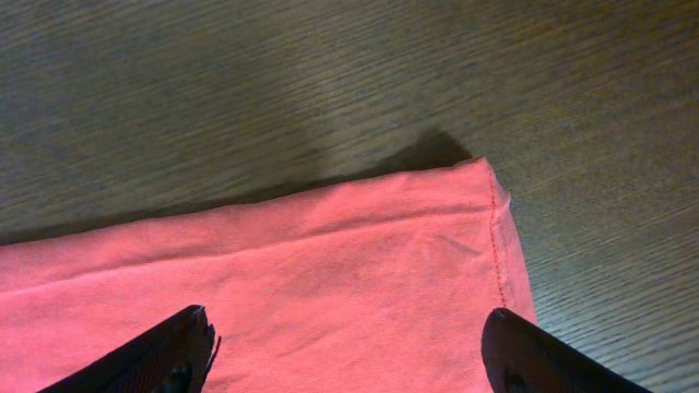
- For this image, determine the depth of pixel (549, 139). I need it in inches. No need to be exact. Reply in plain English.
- The depth of pixel (549, 139) is 7 inches.
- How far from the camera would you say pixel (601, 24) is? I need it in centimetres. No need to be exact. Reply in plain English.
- The range from the camera to pixel (601, 24) is 17 centimetres.
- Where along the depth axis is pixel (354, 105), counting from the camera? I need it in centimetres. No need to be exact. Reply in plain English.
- Pixel (354, 105) sits 17 centimetres from the camera.
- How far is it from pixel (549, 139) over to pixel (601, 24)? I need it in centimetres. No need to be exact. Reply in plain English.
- Straight-line distance, pixel (549, 139) to pixel (601, 24): 6 centimetres.
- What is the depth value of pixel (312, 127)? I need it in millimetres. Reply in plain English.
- Measured from the camera, pixel (312, 127) is 166 millimetres away.
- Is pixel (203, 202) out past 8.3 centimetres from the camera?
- Yep
